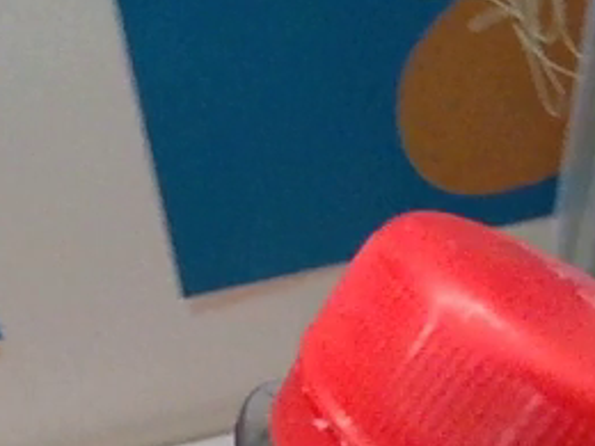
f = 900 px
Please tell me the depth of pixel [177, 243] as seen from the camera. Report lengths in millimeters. 567
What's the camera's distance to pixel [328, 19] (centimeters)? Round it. 50
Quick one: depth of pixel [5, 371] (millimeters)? 596
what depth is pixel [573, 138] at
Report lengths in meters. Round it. 0.59
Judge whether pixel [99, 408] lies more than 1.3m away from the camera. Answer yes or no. no
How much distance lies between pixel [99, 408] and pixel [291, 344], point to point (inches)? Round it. 6
